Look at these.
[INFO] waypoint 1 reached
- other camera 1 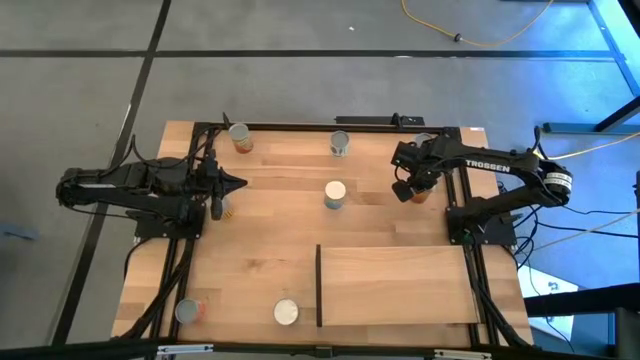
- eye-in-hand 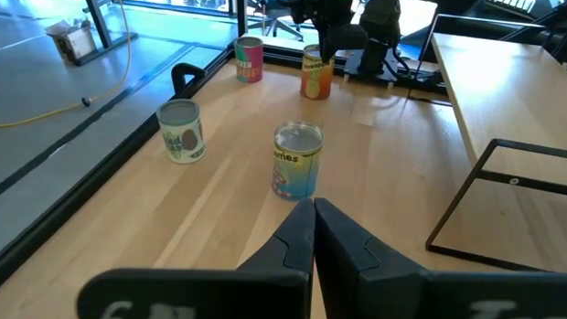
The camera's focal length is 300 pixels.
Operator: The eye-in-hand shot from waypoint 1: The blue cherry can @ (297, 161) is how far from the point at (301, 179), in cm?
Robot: About 3.6 cm.
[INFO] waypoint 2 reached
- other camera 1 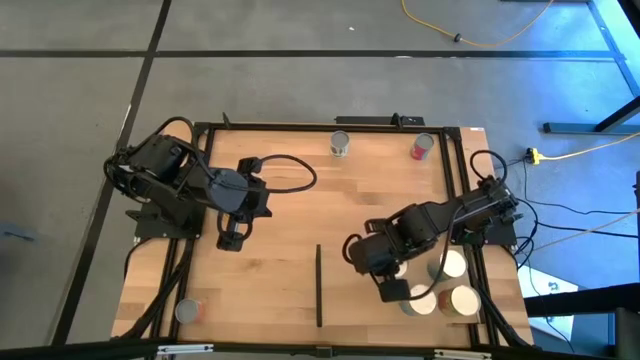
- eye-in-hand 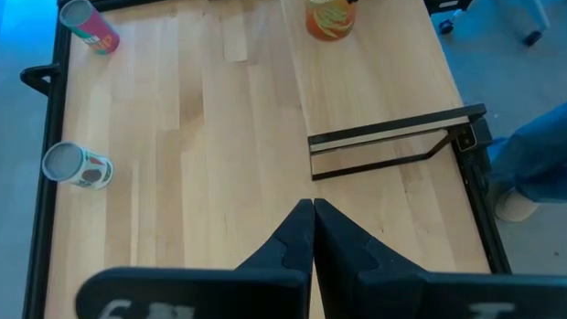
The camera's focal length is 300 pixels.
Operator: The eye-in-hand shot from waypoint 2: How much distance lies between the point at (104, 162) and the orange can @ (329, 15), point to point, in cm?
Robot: About 45.4 cm.
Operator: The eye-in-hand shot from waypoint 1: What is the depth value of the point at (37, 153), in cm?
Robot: About 175.4 cm.
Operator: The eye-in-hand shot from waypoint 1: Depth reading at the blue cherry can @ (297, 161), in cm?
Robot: About 38.7 cm.
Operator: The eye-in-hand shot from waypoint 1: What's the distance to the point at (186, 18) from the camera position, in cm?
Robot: About 366.1 cm.
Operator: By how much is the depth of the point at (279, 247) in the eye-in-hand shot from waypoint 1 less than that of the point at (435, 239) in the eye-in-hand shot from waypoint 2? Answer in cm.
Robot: 39.4 cm.
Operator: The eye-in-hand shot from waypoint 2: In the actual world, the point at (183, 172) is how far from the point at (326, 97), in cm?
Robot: About 29.9 cm.
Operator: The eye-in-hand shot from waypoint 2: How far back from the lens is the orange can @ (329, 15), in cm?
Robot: About 37.2 cm.
